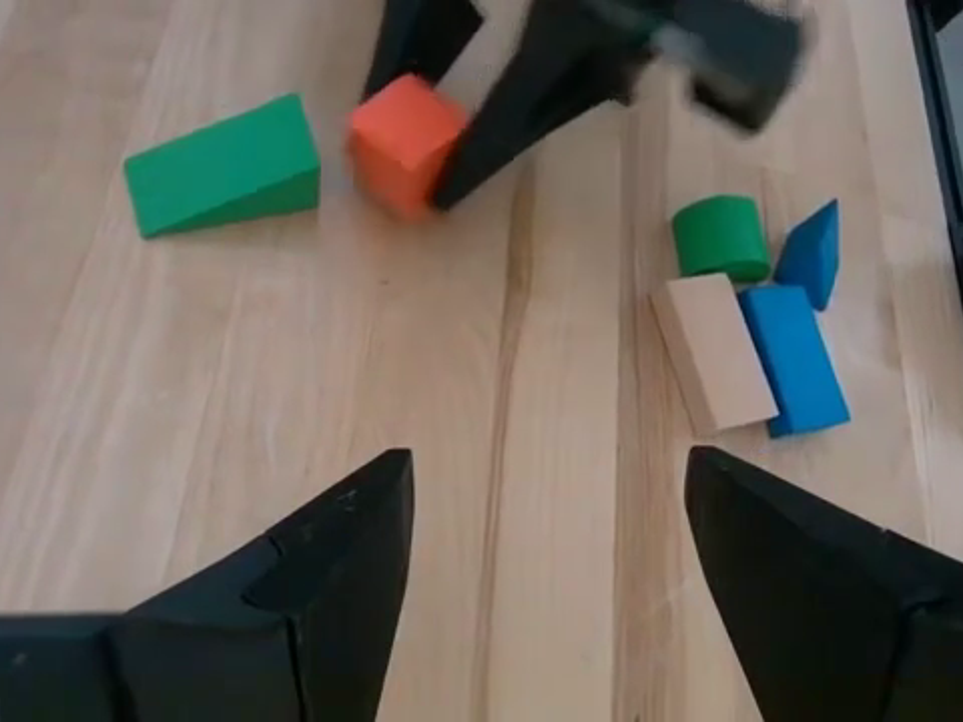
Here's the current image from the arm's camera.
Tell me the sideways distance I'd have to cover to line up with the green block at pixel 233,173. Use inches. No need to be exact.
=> Left by 4 inches
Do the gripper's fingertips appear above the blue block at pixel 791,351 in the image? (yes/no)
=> No
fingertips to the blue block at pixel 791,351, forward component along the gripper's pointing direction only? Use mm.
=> 146 millimetres
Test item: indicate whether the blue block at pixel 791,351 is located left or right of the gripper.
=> Right
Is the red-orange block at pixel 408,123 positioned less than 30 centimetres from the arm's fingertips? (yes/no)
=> Yes
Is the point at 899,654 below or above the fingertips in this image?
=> Below
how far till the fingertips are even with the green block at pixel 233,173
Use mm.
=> 126 millimetres
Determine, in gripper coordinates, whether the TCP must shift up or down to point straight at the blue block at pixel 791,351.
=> Down
